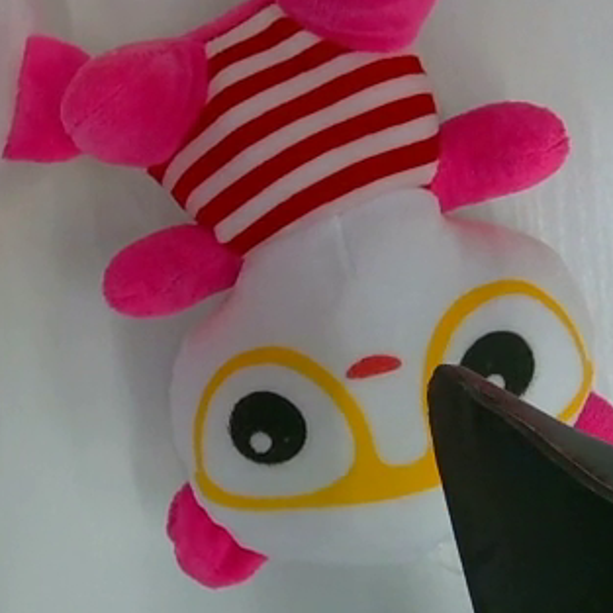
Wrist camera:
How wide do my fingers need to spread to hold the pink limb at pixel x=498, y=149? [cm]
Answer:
3.4cm.
